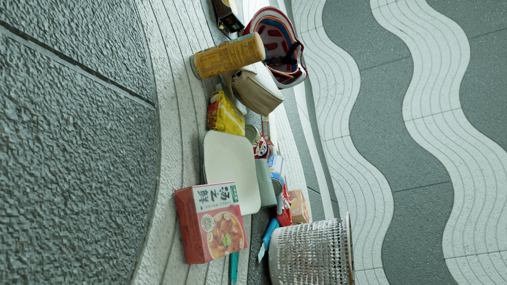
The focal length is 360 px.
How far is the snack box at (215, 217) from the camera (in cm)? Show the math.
Edges: (203, 184), (216, 259)
Actual span across the line of sight ≈ 12.2 cm
Apparent span = √((216 − 203)² + (259 − 184)²) = 76 px
Depth = focal length × actual span / apparent span = 360 × 12.2 / 76 = 57.8 cm
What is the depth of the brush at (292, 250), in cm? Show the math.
Edges: (293, 225), (293, 277)
Actual span across the line of sight ≈ 14.9 cm
Apparent span = 277 − 225 = 52 px
Depth = focal length × actual span / apparent span = 360 × 14.9 / 52 = 103.2 cm
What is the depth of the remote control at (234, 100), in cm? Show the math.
Edges: (215, 85), (247, 112)
Actual span across the line of sight ≈ 10.3 cm
Apparent span = √((247 − 215)² + (112 − 85)²) = 42 px
Depth = focal length × actual span / apparent span = 360 × 10.3 / 42 = 88.3 cm
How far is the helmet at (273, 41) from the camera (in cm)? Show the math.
Edges: (256, 12), (303, 80)
Actual span across the line of sight ≈ 24.8 cm
Apparent span = √((303 − 256)² + (80 − 12)²) = 83 px
Depth = focal length × actual span / apparent span = 360 × 24.8 / 83 = 107.6 cm
